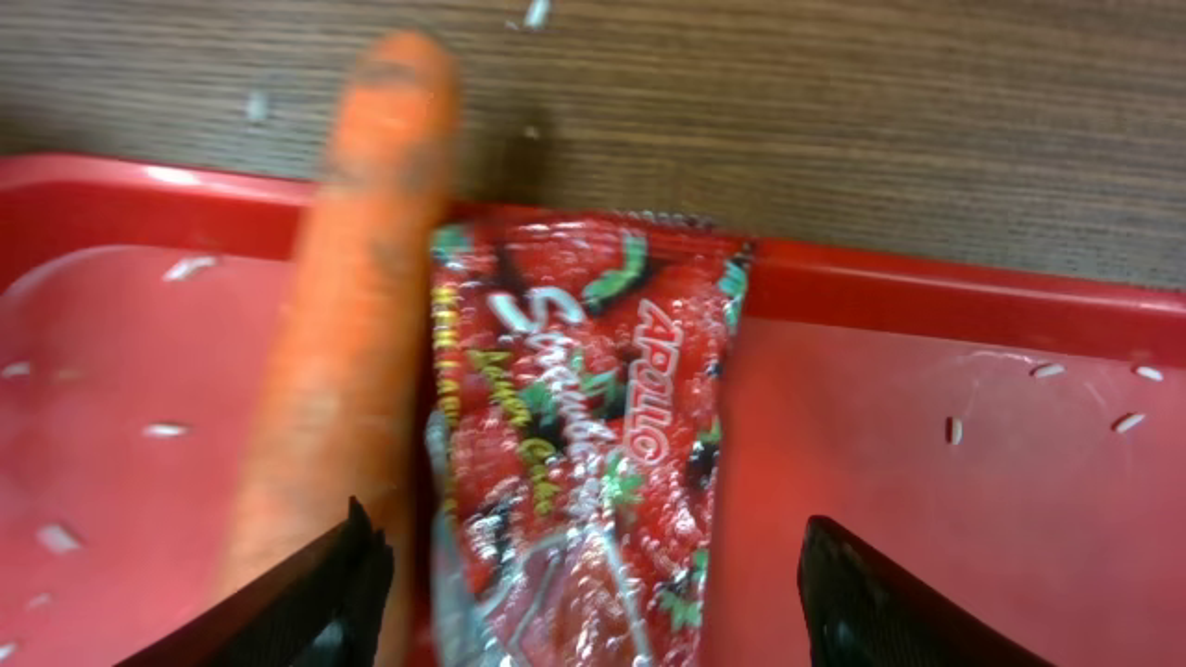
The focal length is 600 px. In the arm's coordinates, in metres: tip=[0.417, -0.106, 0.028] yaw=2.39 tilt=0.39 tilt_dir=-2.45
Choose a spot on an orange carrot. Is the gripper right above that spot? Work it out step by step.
Orange carrot: pixel (330, 443)
Spot straight below the gripper: (586, 514)
Offset right in the picture: about -0.041 m
Offset up in the picture: about 0.016 m
Picture right, in the arm's axes = (cos(yaw), sin(yaw)) = (cos(2.39), sin(2.39)) = (-0.731, 0.683)
Picture up, in the arm's axes = (-sin(yaw), cos(yaw)) = (-0.683, -0.731)
Move = offset right * picture right + offset up * picture up = -0.041 * (-0.731, 0.683) + 0.016 * (-0.683, -0.731) = (0.019, -0.040) m
Target = tip + move = (0.417, -0.106) + (0.019, -0.040) = (0.436, -0.146) m
Distance to move = sqrt(0.019^2 + (-0.040)^2) = 0.044 m
Lined up (within 0.02 m)? 0.044 >= 0.02, so no
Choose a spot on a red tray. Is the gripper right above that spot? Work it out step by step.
Red tray: pixel (892, 343)
Spot straight below the gripper: (586, 514)
Offset right in the picture: about 0.068 m
Offset up in the picture: about 0.030 m
Picture right, in the arm's axes = (cos(yaw), sin(yaw)) = (cos(2.39), sin(2.39)) = (-0.731, 0.683)
Picture up, in the arm's axes = (-sin(yaw), cos(yaw)) = (-0.683, -0.731)
Move = offset right * picture right + offset up * picture up = 0.068 * (-0.731, 0.683) + 0.030 * (-0.683, -0.731) = (-0.070, 0.025) m
Target = tip + move = (0.417, -0.106) + (-0.070, 0.025) = (0.347, -0.081) m
Distance to move = sqrt((-0.070)^2 + 0.025^2) = 0.074 m
Lined up (within 0.02 m)? 0.074 >= 0.02, so no
